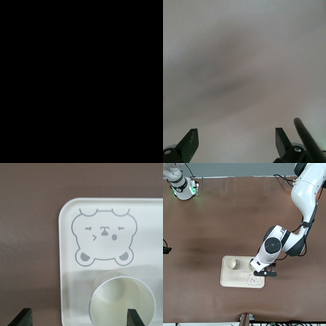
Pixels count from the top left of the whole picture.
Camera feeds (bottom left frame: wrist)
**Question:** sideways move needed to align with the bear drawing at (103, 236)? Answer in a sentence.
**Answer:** Relative to the jaws, the side-to-side position of the bear drawing at (103, 236) is 3.2 centimetres to the right.

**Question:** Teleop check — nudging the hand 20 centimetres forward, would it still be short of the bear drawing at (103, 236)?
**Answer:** no

